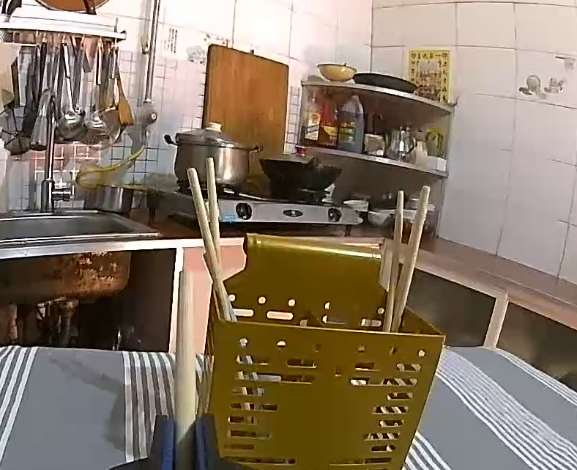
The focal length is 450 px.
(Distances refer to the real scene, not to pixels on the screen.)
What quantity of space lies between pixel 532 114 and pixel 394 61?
0.835 meters

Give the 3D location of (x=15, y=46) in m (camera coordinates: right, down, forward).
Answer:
(-0.783, -0.627, 1.131)

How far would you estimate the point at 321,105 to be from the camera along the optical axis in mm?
2167

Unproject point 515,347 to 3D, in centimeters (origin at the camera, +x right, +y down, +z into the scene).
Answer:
(81.7, 34.4, 141.5)

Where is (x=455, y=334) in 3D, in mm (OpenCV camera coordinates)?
(629, 335, 1574)

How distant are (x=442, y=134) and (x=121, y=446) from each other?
2.173 meters

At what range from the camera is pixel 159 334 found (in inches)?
48.79

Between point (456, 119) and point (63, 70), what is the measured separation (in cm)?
176.1

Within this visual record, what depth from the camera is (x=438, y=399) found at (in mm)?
452

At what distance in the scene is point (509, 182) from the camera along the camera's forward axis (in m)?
1.938

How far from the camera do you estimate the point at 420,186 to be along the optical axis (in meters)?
2.265

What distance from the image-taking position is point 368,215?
2177mm

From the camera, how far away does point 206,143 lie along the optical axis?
139.1 centimetres

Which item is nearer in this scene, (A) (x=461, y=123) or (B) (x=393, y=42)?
(A) (x=461, y=123)

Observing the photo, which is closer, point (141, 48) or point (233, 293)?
point (233, 293)

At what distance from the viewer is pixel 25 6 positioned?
1.198 meters

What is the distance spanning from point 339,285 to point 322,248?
1.22 inches

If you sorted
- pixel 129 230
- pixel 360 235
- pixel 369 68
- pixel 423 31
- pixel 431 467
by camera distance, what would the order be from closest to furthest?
pixel 431 467 < pixel 129 230 < pixel 360 235 < pixel 423 31 < pixel 369 68

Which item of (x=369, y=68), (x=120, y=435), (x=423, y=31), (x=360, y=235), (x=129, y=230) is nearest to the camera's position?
(x=120, y=435)

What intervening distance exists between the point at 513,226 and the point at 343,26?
1.315m

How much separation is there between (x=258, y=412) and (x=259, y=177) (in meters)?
1.541

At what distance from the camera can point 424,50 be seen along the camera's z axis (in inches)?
87.42

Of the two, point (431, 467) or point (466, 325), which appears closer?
point (431, 467)
